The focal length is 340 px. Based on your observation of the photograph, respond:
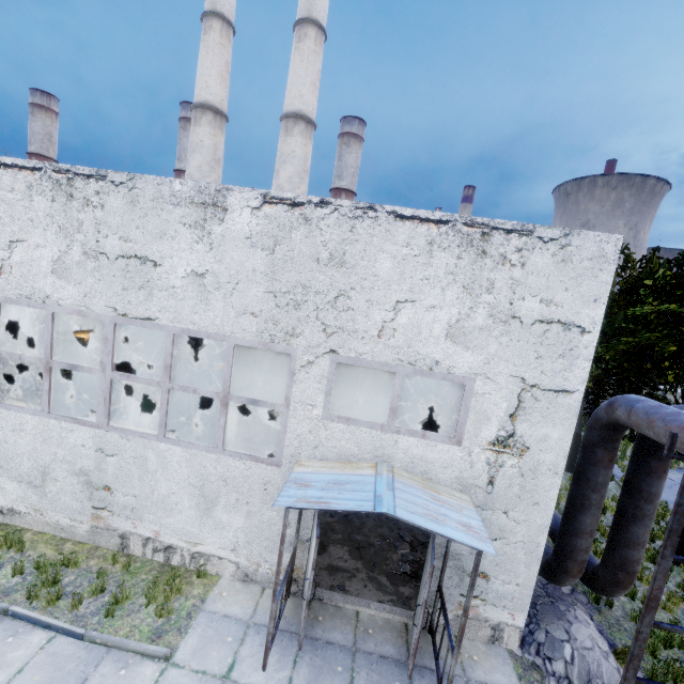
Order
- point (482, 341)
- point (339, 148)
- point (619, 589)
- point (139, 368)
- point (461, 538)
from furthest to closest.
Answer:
point (339, 148)
point (139, 368)
point (619, 589)
point (482, 341)
point (461, 538)

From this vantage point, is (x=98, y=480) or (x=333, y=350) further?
(x=98, y=480)

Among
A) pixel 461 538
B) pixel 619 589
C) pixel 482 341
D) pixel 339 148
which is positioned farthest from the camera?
pixel 339 148

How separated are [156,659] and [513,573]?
6.45m

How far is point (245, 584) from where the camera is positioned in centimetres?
726

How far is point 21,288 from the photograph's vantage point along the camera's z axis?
7152mm

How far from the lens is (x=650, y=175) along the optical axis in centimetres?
7756

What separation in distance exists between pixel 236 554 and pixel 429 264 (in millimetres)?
7085

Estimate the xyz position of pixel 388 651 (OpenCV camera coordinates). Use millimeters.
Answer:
(860, 5721, 6324)

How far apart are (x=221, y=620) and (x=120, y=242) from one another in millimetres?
7520

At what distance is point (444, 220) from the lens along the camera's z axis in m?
6.00

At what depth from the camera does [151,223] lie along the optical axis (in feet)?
21.8

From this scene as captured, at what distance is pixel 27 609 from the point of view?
607 cm

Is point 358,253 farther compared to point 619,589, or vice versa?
point 619,589

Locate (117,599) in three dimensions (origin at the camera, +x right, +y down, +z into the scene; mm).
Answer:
(-4163, 4756, 6328)

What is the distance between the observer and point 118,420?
535 inches

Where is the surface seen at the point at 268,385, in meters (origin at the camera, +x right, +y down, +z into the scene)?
(-4.61, 2.73, 21.55)

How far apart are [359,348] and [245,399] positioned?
2.53 metres

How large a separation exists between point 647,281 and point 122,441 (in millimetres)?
14393

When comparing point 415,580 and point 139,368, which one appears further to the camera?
point 139,368

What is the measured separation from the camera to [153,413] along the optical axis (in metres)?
12.8

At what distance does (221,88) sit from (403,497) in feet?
101

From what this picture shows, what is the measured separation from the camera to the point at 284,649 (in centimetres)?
608
